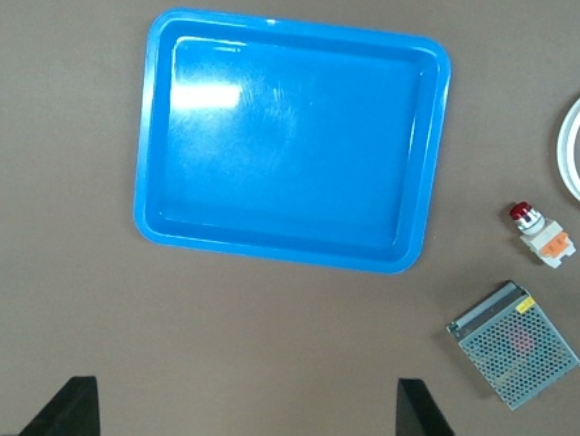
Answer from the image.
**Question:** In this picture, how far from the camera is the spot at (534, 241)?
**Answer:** I'd estimate 580 mm.

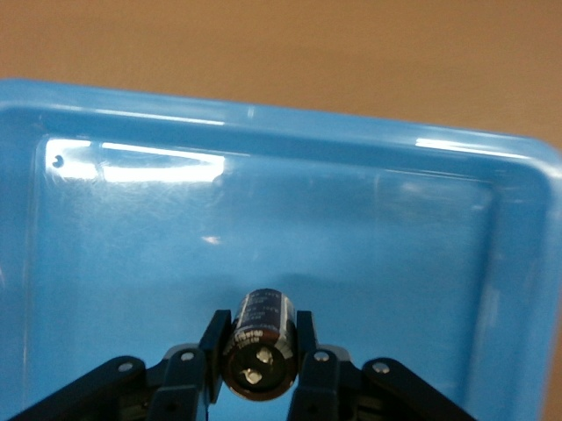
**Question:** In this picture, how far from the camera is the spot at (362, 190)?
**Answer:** I'd estimate 208 mm.

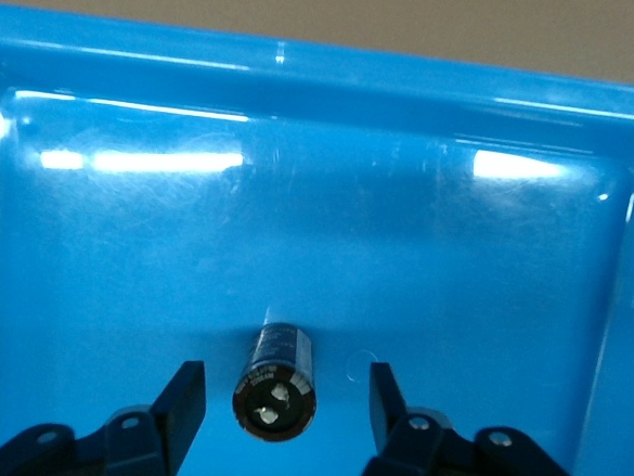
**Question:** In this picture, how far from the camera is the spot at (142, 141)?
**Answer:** I'd estimate 180 mm.

